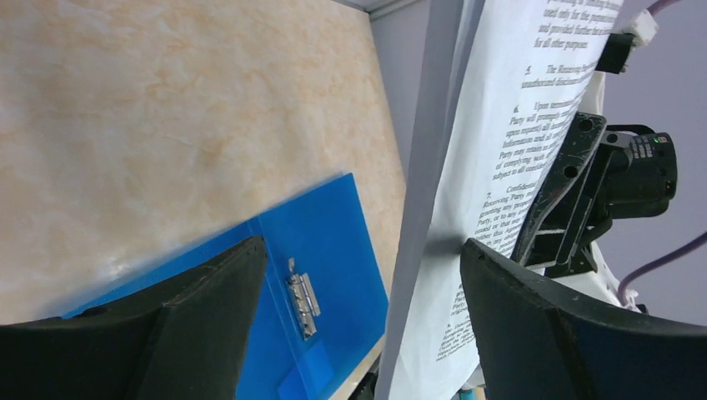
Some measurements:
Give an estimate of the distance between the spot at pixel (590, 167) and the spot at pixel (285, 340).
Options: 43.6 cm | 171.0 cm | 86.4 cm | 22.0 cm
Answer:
43.6 cm
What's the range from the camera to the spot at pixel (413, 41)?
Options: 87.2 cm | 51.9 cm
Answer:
87.2 cm
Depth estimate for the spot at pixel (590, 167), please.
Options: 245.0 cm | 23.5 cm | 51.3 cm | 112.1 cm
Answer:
23.5 cm
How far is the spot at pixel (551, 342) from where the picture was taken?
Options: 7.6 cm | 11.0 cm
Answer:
7.6 cm
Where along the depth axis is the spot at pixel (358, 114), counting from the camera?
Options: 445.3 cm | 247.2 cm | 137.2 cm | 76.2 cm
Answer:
76.2 cm
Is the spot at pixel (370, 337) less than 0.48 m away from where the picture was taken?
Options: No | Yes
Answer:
No
